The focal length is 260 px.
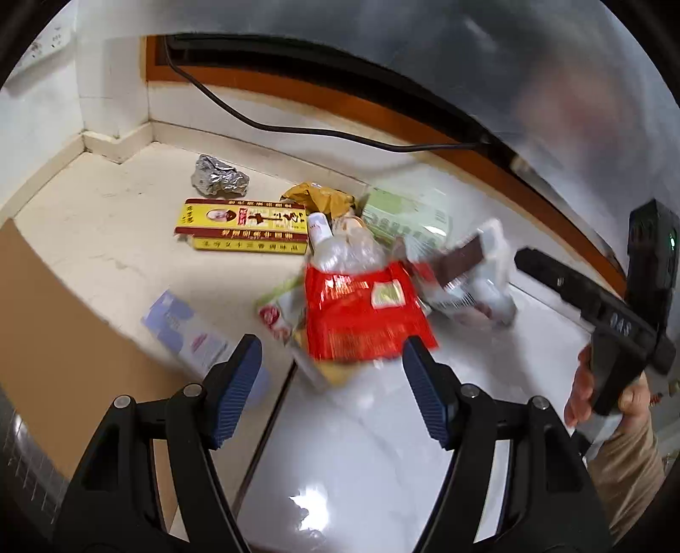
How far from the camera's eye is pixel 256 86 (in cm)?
26.8

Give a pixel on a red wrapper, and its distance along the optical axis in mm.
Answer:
[361,314], 195 mm

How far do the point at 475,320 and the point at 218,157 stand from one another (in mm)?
411

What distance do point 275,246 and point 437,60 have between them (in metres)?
0.246

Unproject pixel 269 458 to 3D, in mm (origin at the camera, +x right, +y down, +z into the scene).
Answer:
(-50, 148, 158)

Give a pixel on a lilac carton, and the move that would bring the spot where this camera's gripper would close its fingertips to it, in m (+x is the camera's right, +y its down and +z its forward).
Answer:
(187, 332), offset (-0.107, 0.013, 0.036)

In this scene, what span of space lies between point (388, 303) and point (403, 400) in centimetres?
9.5

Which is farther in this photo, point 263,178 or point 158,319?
point 263,178

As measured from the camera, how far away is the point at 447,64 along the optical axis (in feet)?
0.559

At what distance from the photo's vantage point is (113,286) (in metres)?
0.198

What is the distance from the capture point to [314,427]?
0.183 m

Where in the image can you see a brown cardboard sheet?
(51, 349)

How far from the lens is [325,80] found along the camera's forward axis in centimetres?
25.4

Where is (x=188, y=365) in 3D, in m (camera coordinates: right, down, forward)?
(-0.105, 0.071, 0.159)

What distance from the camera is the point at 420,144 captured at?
249 mm

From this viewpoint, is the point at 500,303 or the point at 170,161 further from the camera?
the point at 170,161

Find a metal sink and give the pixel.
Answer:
(17,459)

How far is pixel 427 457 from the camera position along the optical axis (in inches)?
7.13

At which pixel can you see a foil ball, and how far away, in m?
(219, 178), 0.274 m

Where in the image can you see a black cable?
[297,129]

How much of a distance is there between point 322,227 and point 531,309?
34.9cm

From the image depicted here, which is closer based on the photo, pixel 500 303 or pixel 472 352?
pixel 500 303

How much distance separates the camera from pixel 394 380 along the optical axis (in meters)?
0.223
